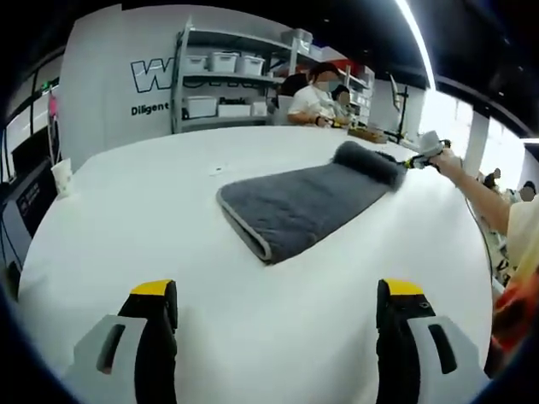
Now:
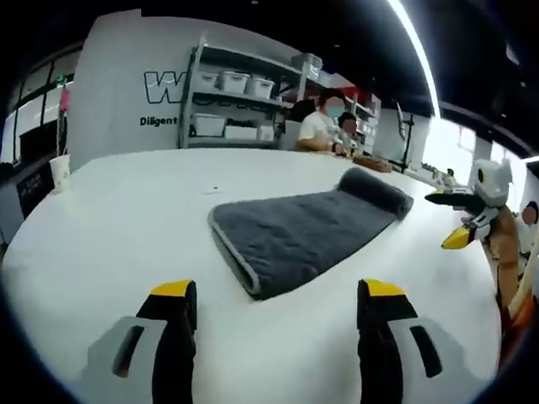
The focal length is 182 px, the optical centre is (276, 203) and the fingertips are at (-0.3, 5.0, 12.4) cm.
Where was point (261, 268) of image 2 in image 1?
[271, 238]
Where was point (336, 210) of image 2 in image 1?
[333, 183]
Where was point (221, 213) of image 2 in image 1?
[228, 192]
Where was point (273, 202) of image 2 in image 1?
[275, 178]
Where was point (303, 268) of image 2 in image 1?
[307, 236]
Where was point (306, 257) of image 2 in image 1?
[308, 226]
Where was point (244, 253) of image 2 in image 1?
[254, 226]
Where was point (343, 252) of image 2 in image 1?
[340, 220]
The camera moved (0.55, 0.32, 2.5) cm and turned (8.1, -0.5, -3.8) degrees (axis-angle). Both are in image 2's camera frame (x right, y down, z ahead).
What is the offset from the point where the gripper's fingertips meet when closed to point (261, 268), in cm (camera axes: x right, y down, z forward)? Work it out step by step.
Match in image 1: (271, 238)
Lens distortion: small
With the camera's turn undone = (271, 238) rotated by (-8.1, 0.5, 3.8) degrees = (269, 265)
Parallax in x = 269 - 261 = 8 px, too small to triangulate
Depth ≈ 15.5 cm
Right of the camera ≈ -1.4 cm
Down from the camera ≈ 5.9 cm
From the fingertips = (right, down, depth) - fingertips = (-1.4, 5.9, 15.5) - (-0.3, 5.0, 12.4) = (-1.1, 0.9, 3.1) cm
Is that point where the fingertips would close? no
